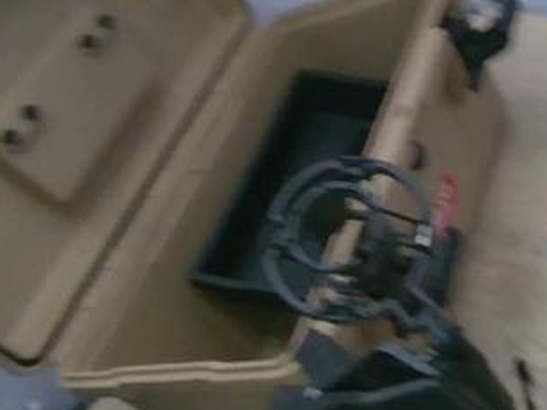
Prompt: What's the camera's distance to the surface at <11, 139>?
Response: In camera coordinates, the surface at <11, 139> has a depth of 63.5 cm.

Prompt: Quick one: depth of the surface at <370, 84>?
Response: The camera is separated from the surface at <370, 84> by 64.1 cm.

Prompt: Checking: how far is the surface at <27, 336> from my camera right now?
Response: The camera is separated from the surface at <27, 336> by 60.6 cm.

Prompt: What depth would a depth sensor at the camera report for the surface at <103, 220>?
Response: Along the camera's viewing axis, the surface at <103, 220> is 62.9 cm out.

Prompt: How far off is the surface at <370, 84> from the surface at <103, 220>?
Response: Measured point to point, the surface at <103, 220> and the surface at <370, 84> are 23.6 cm apart.

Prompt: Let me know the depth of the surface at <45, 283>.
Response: The camera sees the surface at <45, 283> at a depth of 62.4 cm.

